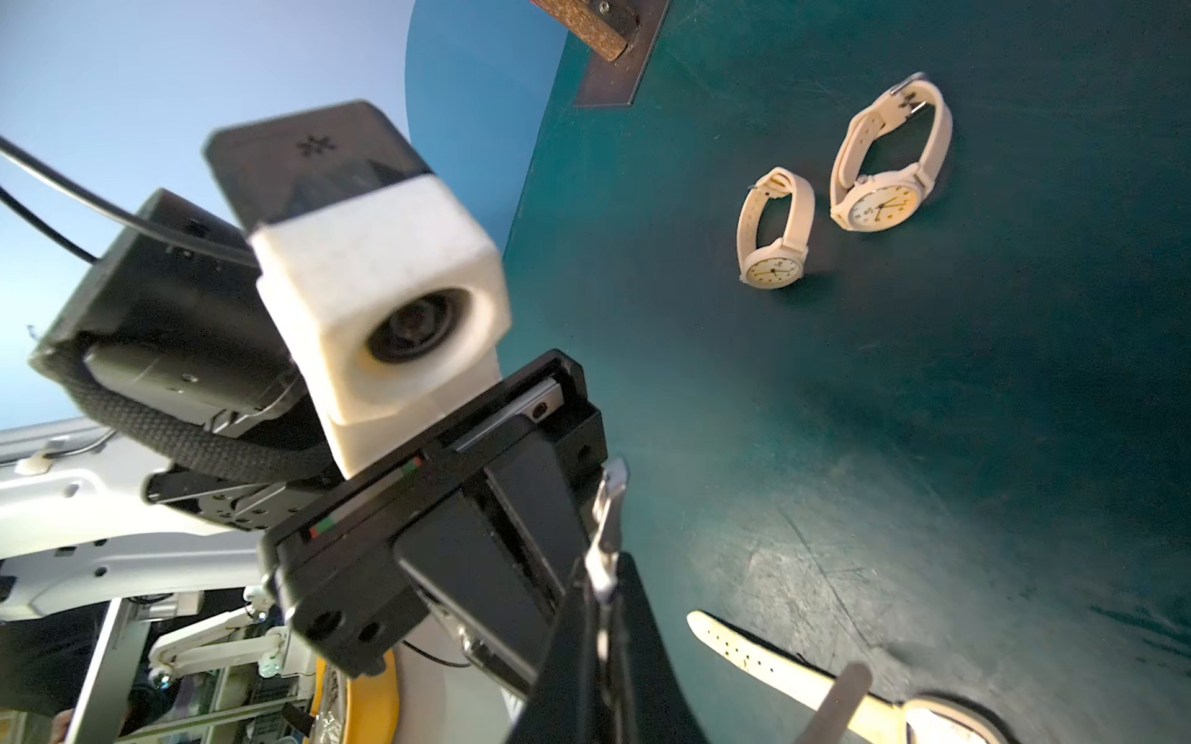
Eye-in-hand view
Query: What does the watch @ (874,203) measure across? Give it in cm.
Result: 4.9 cm
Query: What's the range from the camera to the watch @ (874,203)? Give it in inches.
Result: 8.0 in
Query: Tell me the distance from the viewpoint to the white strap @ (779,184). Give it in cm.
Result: 26.0 cm
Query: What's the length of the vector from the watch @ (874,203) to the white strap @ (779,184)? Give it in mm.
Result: 68 mm
